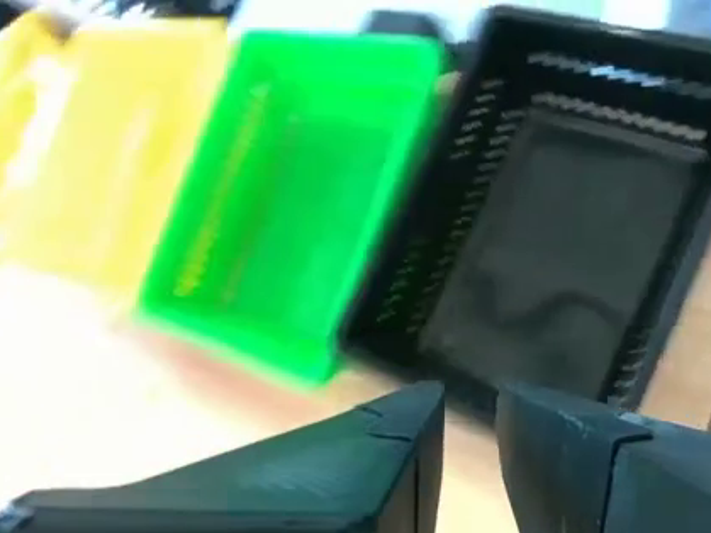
- Find: distance between gripper tips and the black basket at (652, 95).
A: 7.0 inches
B: 4.9 inches
- A
- What is the projected distance from the fingertips to the green basket at (313, 134) along the approach direction?
A: 2.0 inches
B: 3.3 inches
C: 9.2 inches
D: 5.5 inches
- C
- Does reaching the green basket at (313, 134) mean moving the hand left or right?
A: right
B: left
- B
- Which way, up or down in the wrist camera picture, should the jaws move so they point straight at the green basket at (313, 134)?
A: up
B: down
- A
